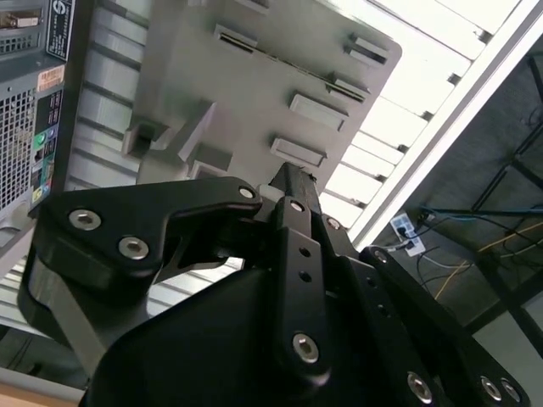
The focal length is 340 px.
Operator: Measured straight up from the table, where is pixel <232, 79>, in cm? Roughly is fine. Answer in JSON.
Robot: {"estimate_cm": 0}
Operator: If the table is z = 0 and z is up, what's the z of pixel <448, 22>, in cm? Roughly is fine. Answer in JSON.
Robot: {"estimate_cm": 0}
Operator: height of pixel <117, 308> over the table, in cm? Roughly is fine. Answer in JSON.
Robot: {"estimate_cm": 28}
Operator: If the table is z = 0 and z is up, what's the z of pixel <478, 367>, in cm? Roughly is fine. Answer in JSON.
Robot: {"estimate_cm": 28}
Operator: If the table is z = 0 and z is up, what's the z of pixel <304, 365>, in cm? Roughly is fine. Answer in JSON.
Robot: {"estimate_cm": 29}
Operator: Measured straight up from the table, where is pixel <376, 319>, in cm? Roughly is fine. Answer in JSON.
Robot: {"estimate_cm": 27}
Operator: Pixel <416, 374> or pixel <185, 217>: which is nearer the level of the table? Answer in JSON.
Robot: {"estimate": "pixel <185, 217>"}
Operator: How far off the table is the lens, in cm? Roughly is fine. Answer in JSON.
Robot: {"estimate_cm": 33}
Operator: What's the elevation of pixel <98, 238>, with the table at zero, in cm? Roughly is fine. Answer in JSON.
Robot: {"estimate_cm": 27}
